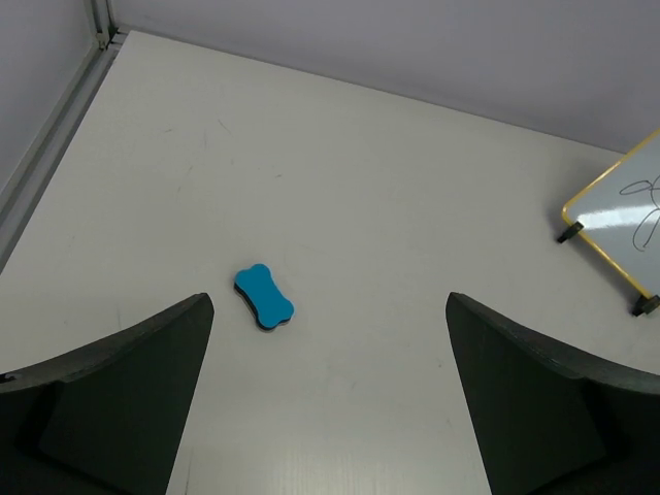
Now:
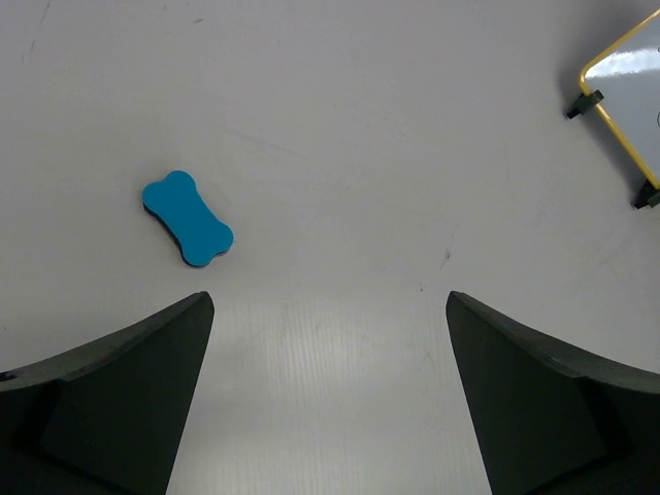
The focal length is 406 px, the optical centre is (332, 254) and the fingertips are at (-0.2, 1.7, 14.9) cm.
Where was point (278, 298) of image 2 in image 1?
[324, 359]
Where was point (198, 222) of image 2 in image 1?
[271, 297]
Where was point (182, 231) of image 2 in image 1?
[258, 302]
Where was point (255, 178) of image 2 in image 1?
[311, 273]
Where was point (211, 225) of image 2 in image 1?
[279, 300]
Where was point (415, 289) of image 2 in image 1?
[434, 364]
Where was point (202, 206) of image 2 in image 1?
[274, 287]
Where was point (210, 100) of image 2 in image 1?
[284, 222]
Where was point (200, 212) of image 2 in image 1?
[272, 291]
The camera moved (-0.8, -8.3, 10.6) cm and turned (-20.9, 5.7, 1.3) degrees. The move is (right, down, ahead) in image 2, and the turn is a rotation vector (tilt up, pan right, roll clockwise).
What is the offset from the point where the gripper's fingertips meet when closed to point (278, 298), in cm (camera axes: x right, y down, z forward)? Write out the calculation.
Same point in image 1: (324, 359)
Lens distortion: small
With the camera's turn undone = (324, 359) rotated by (20.9, -5.7, -1.3) degrees = (284, 209)
Disparity in y = 209 − 298 = -89 px
Pixels from centre = 209 − 254 = -45 px
Depth = (focal length × move down − pixels from centre × move ahead) ÷ disparity = (406 × (-8.3) − (-45) × 10.6) ÷ (-89) = (-3369.8 − (-477)) ÷ (-89) = -2892.8 ÷ (-89) = 32.5 cm
Right of the camera = (x − centre x) × depth ÷ focal length = (278 − 332) × 32.5 ÷ 406 = -4.3 cm
Down from the camera = (y − centre y) × depth ÷ focal length = (298 − 254) × 32.5 ÷ 406 = 3.5 cm
Offset = (right, down, depth) − fingertips = (-4.3, 3.5, 32.5) − (-0.2, 1.7, 14.9) = (-4.1, 1.8, 17.6) cm
Between the fingers? no
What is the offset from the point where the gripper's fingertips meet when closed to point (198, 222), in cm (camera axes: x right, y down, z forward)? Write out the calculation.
Same point in image 1: (271, 297)
Lens distortion: small
With the camera's turn undone = (271, 297) rotated by (20.9, -5.7, -1.3) degrees = (225, 147)
Disparity in y = 147 − 222 = -75 px
Pixels from centre = 147 − 254 = -107 px
Depth = (focal length × move down − pixels from centre × move ahead) ÷ disparity = (406 × (-8.3) − (-107) × 10.6) ÷ (-75) = (-3369.8 − (-1134.2)) ÷ (-75) = -2235.6 ÷ (-75) = 29.8 cm
Right of the camera = (x − centre x) × depth ÷ focal length = (198 − 332) × 29.8 ÷ 406 = -9.8 cm
Down from the camera = (y − centre y) × depth ÷ focal length = (222 − 254) × 29.8 ÷ 406 = -2.3 cm
Offset = (right, down, depth) − fingertips = (-9.8, -2.3, 29.8) − (-0.2, 1.7, 14.9) = (-9.6, -4.0, 14.9) cm
Between the fingers? no
